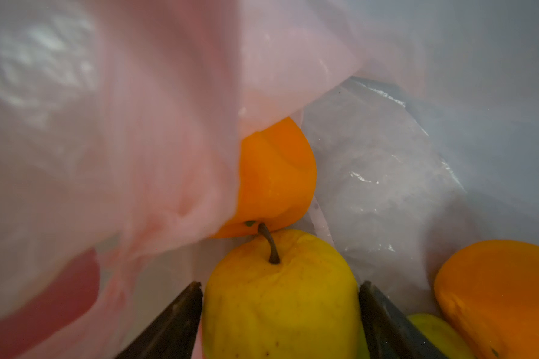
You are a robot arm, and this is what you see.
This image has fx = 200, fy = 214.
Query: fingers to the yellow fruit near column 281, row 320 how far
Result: approximately 0.9in
